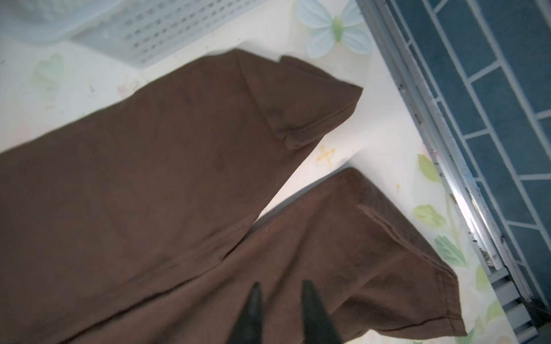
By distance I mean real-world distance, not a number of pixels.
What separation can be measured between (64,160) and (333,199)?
33.5 cm

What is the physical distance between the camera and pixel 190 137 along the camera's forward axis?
24.3 cm

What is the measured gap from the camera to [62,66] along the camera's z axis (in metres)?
0.25

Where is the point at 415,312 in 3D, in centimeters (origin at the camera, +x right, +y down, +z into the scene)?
(16.1, 14.9, 23.0)

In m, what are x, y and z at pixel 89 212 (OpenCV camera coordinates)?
(-0.231, 0.038, 0.235)

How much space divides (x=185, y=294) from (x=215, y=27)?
0.31 m

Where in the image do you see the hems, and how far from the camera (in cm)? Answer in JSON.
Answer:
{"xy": [312, 125], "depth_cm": 24.2}

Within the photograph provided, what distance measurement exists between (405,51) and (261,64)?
23.4cm

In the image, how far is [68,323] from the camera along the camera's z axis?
8.94 inches

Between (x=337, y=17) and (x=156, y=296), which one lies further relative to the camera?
(x=337, y=17)

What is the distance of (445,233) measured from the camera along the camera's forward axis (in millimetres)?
241

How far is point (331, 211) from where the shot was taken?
0.24 m

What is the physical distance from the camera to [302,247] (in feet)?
0.78

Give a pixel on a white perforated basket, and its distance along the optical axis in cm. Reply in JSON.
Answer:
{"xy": [155, 32], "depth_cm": 19.6}

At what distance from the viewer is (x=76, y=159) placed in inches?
9.43

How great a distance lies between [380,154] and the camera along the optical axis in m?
0.24

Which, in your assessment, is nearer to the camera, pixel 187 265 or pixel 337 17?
pixel 187 265

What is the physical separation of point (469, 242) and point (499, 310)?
0.08 meters
